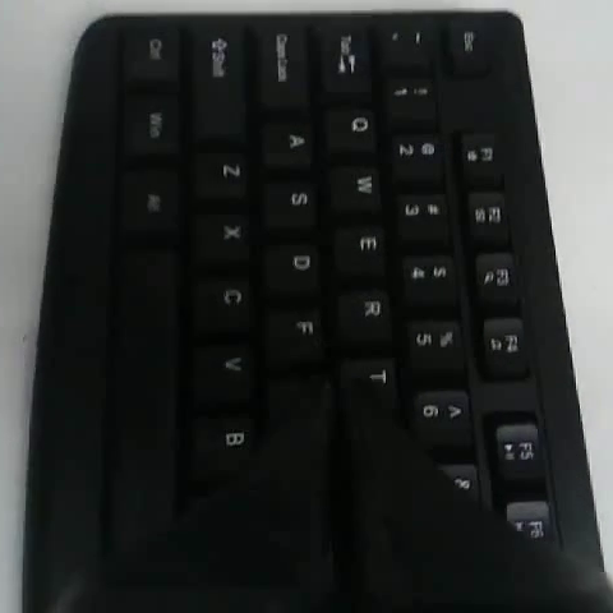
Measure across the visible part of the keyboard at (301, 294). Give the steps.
Actual size ≈ 14.4 cm
Opposite edges: (41, 317), (557, 273)
Apparent size = √((557 − 41)² + (317 − 273)²) = 518 px
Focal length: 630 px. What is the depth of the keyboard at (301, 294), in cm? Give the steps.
Depth = focal length × actual size / apparent size = 630 × 14.4 / 518 = 17.5 cm
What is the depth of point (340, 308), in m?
0.170
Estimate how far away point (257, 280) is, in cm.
17.3
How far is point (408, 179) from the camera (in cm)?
18.0
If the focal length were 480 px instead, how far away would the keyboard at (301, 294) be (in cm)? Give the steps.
Depth = focal length × actual size / apparent size = 480 × 14.4 / 518 = 13.3 cm
